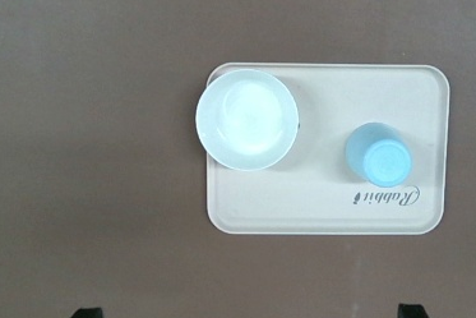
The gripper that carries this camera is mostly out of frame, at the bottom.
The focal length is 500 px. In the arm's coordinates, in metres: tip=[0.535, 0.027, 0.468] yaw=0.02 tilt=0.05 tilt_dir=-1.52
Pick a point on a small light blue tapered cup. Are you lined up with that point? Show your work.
Small light blue tapered cup: pixel (379, 155)
Spot straight below the gripper: (276, 127)
Error right in the image ≈ 0.116 m
Error up in the image ≈ -0.024 m
Image right, in the arm's axes = (cos(yaw), sin(yaw)) = (cos(0.02), sin(0.02)) = (1.000, 0.020)
Image up, in the arm's axes = (-sin(yaw), cos(yaw)) = (-0.020, 1.000)
Move = error right · image right + error up · image up = 0.116 · (1.000, 0.020) + (-0.024) · (-0.020, 1.000) = (0.116, -0.022) m
Target = tip + move = (0.535, 0.027) + (0.116, -0.022) = (0.651, 0.005) m
Length of the move = √(0.116² + (-0.022)²) = 0.118 m
Lined up (within 0.02 m)? 0.118 ≥ 0.02, so no
